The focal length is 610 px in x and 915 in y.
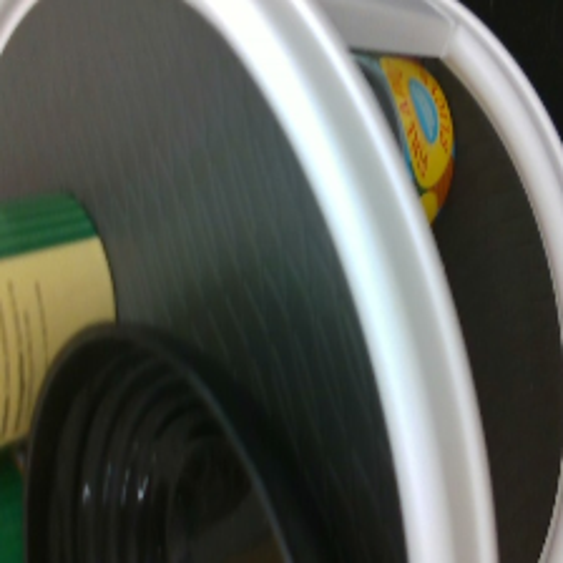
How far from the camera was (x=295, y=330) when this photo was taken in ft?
0.613

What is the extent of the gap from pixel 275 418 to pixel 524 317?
0.532 ft

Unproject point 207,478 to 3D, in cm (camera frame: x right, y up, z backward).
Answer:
(-2.9, -4.5, -21.4)

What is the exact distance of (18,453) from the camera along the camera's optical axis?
0.803 ft

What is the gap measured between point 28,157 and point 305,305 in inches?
5.83

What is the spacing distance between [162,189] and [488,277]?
0.174m

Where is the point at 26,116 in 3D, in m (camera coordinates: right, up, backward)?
(-0.112, 0.047, -0.264)

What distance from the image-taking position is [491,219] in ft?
1.010

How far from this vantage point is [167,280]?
0.725ft

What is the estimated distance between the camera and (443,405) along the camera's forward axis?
0.525ft

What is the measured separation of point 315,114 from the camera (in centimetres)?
17.1

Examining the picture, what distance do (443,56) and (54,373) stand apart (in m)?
0.202

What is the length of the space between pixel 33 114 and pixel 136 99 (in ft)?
0.216

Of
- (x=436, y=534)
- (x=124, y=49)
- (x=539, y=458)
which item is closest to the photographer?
(x=436, y=534)

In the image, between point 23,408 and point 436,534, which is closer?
point 436,534

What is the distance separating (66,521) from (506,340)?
0.210 m

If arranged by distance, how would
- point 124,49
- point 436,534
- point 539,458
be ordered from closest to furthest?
point 436,534 → point 124,49 → point 539,458

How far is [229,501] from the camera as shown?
210 mm

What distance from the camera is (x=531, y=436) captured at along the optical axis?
1.008ft

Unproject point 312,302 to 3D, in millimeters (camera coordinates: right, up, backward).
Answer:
(7, -4, -181)

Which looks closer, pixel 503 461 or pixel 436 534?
pixel 436 534

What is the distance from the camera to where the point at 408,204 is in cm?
16.3

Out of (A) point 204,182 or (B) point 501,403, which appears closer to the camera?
(A) point 204,182
